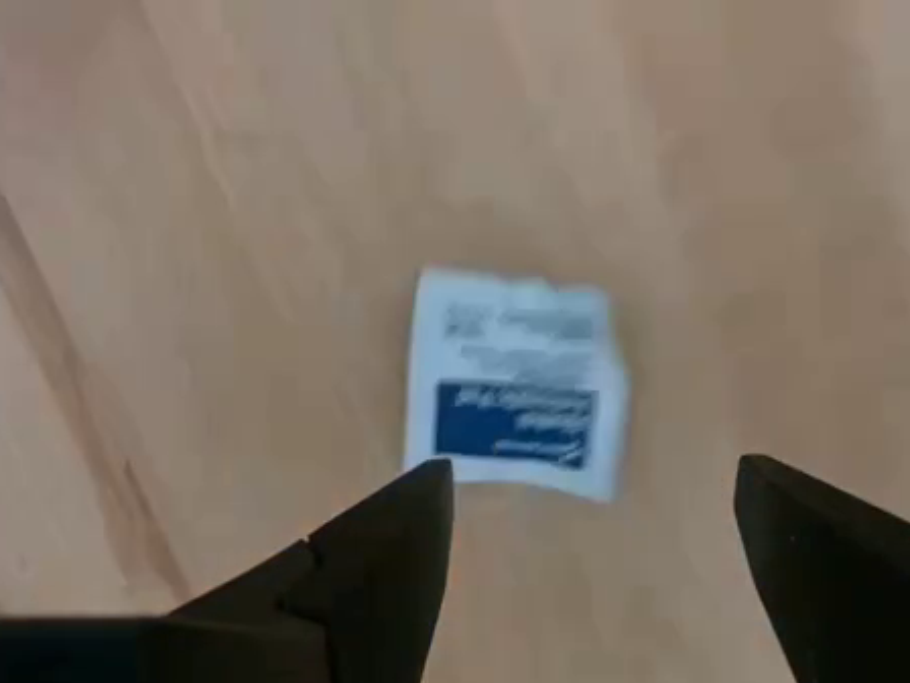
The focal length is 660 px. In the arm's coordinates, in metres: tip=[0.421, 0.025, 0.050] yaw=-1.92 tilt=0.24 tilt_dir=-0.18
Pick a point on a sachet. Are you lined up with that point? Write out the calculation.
Sachet: at (512, 387)
Going straight down, the gripper lands at: (581, 426)
Error right in the picture ≈ -0.016 m
Error up in the picture ≈ 0.009 m
Picture right, in the arm's axes = (cos(yaw), sin(yaw)) = (cos(-1.92), sin(-1.92)) = (-0.342, -0.940)
Picture up, in the arm's axes = (-sin(yaw), cos(yaw)) = (0.940, -0.342)
Move = error right × picture right + error up × picture up = -0.016 × (-0.342, -0.940) + 0.009 × (0.940, -0.342) = (0.014, 0.012) m
Goal = tip + move = (0.421, 0.025) + (0.014, 0.012) = (0.435, 0.037) m
Length of the move = √(0.014² + 0.012²) = 0.018 m
Lined up (within 0.02 m)? 0.018 < 0.02, so yes
